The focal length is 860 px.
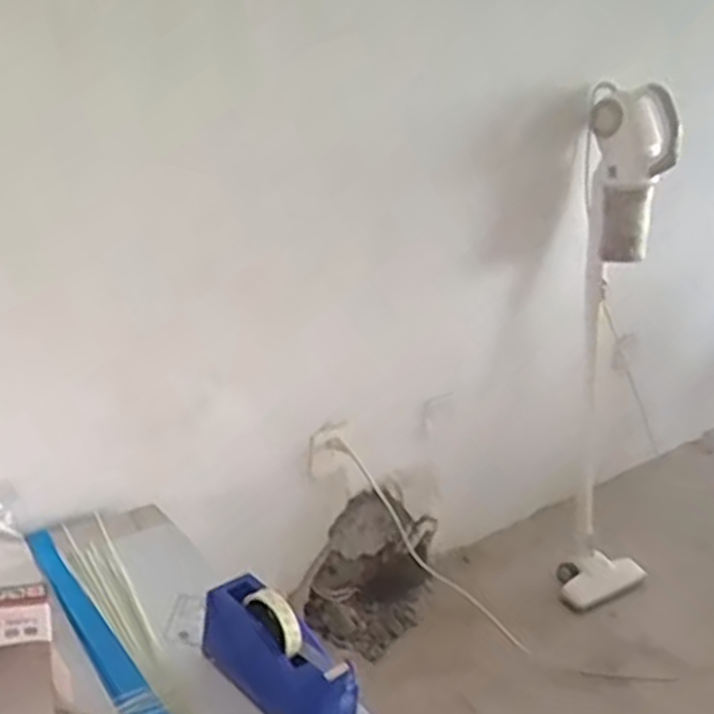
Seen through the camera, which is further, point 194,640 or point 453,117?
point 453,117

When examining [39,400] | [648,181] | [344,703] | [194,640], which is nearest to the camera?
[344,703]

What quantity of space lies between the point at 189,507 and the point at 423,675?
0.57 meters

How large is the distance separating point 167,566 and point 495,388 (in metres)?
0.91

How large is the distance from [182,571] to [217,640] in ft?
0.74

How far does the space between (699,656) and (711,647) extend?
0.04 m

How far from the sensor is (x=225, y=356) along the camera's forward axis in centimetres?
131.9

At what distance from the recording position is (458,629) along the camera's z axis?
5.383ft

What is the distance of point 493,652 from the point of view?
159.9 centimetres

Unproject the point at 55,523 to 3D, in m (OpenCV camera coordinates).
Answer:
(-0.436, 0.241, 1.223)

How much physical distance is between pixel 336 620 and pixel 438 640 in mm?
204

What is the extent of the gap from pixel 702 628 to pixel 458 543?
1.752 ft

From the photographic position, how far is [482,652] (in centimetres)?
159.4

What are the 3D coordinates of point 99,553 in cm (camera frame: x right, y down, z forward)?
(-35.2, 26.8, 115.2)

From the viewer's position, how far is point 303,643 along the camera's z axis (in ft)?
2.99

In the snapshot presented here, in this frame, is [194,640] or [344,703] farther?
[194,640]

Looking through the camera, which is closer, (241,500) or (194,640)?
(194,640)

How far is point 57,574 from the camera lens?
1.09m

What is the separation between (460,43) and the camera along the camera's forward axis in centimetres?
167.0

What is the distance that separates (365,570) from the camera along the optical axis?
6.013 feet

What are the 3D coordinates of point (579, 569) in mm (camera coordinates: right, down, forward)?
(487, 465, 1874)

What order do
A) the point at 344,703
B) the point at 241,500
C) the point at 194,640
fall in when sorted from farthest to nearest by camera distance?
the point at 241,500 → the point at 194,640 → the point at 344,703

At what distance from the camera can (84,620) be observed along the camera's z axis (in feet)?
3.35
